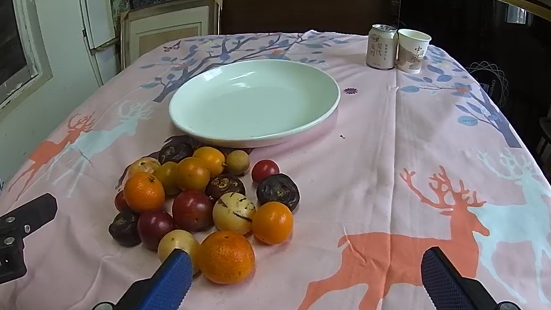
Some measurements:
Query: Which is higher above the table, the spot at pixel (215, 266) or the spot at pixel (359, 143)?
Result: The spot at pixel (215, 266)
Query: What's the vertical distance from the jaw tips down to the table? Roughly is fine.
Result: 0.10 metres
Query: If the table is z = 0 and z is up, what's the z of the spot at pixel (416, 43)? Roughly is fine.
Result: 0.08 metres
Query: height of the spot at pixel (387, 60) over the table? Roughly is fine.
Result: 0.03 metres
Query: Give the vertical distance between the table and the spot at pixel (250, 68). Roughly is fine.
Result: 0.03 metres
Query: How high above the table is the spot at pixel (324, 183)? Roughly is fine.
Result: 0.00 metres
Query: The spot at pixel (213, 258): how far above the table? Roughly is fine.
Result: 0.03 metres
